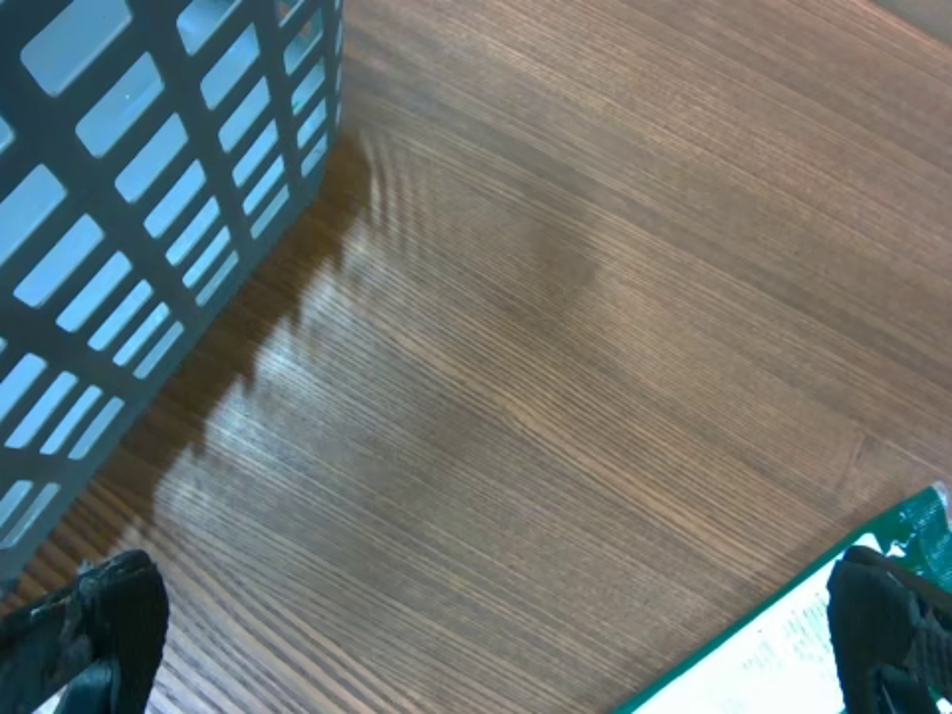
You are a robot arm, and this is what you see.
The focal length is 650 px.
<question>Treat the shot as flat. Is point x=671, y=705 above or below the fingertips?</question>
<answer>below</answer>
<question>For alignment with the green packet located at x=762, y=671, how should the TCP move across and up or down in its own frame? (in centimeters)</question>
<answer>11.8 centimeters right, 18.2 centimeters down</answer>
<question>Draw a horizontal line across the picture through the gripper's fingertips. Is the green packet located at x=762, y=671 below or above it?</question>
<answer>below</answer>
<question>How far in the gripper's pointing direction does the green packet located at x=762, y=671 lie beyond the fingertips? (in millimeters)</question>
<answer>around 127 millimeters</answer>
